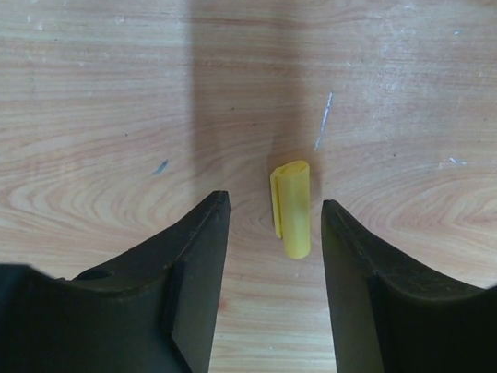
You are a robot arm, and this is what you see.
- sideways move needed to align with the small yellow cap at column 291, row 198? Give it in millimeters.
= right 7
